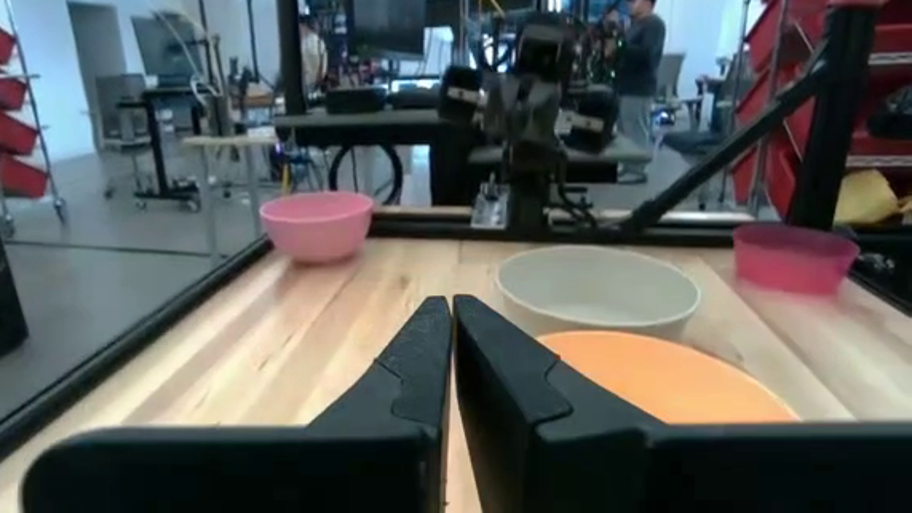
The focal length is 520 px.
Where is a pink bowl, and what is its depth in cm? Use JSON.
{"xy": [313, 222], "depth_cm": 63.6}
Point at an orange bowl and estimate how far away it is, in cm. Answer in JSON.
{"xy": [679, 384], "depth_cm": 33.7}
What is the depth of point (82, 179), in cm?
485.2
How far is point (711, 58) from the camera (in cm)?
405.7
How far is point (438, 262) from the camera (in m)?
0.682
